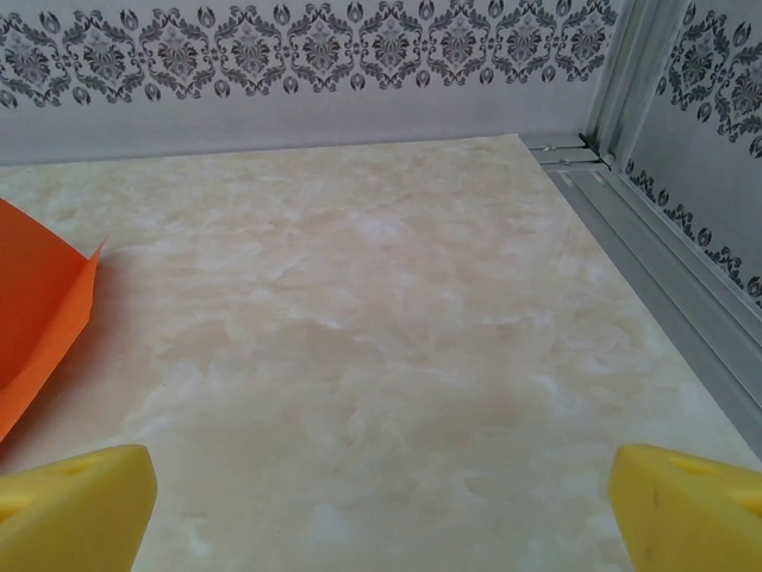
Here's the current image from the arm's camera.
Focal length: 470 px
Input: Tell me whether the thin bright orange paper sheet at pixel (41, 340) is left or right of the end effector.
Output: left
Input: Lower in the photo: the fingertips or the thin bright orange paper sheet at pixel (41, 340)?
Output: the fingertips
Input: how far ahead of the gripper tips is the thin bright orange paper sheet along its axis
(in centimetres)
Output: 14
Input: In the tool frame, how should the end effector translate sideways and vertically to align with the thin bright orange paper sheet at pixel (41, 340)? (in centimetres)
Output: 18 to the left and 6 down
